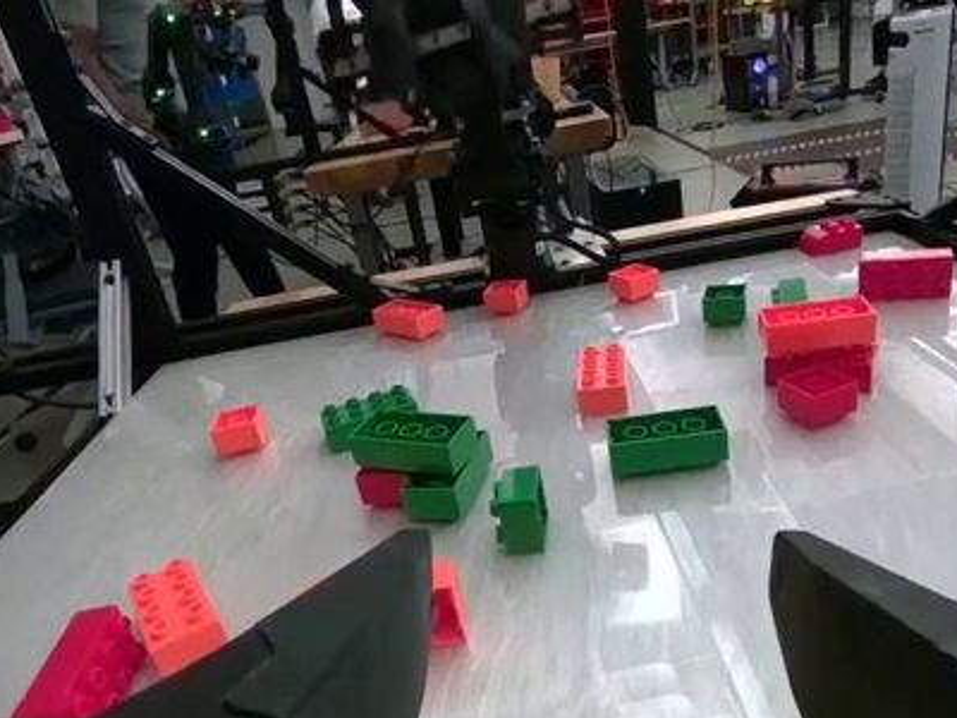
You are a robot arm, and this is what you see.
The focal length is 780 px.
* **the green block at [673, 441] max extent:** 6.2 centimetres
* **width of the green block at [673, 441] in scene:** 3.5 centimetres
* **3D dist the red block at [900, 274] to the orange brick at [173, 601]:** 54.3 centimetres
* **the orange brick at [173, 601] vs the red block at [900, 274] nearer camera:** the orange brick
